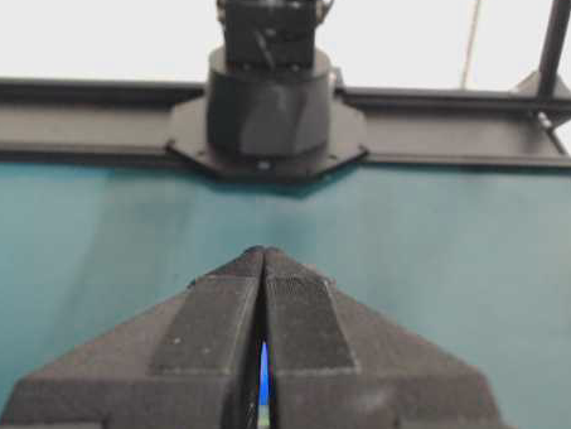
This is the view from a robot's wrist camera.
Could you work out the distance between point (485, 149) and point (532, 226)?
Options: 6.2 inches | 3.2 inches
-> 6.2 inches
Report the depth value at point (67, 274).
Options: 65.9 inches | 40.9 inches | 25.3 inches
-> 25.3 inches
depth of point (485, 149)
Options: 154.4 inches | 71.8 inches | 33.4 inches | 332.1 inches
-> 33.4 inches
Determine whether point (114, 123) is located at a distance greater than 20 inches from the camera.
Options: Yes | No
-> Yes
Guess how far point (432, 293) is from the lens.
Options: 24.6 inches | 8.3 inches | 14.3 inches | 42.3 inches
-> 24.6 inches
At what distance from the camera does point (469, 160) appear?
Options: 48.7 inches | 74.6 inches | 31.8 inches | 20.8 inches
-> 31.8 inches
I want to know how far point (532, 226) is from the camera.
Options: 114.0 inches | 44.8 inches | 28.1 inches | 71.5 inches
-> 28.1 inches
